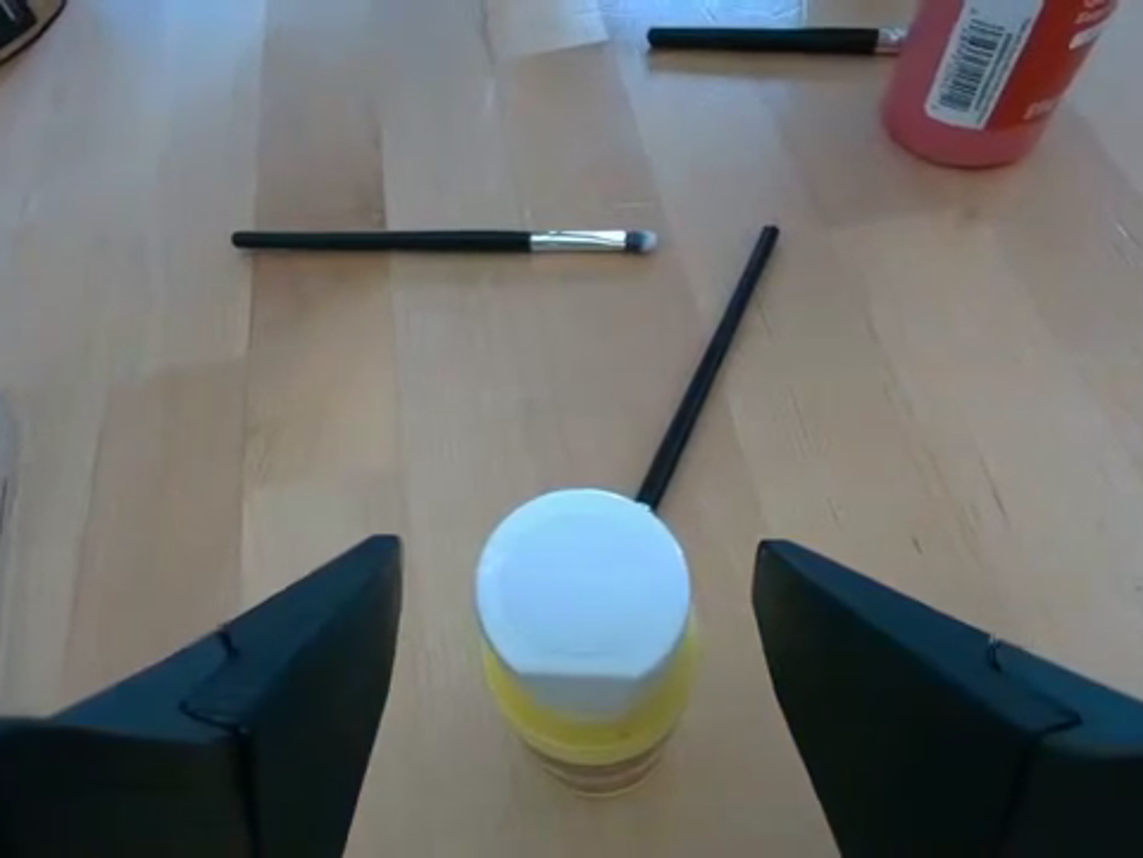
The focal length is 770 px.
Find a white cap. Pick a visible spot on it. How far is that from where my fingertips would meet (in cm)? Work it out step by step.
Where the fingertips would meet: at (576, 571), depth ~ 11.0 cm
White cap: at (584, 587), depth ~ 9.5 cm
Ahead = object depth - fingertip depth = 9.5 - 11.0 = -1.5 cm
Right of the fingertips ~ 0.0 cm
Down from the fingertips ~ -0.1 cm
Total distance = sqrt(ahead**2 + right**2 + down**2) = sqrt((-1.5)**2 + 0.0**2 + (-0.1)**2) = 1.5 cm
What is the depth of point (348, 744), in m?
0.08
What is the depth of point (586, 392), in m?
0.22
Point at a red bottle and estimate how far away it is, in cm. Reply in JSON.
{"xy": [991, 56], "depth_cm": 21.5}
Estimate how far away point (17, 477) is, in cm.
23.3
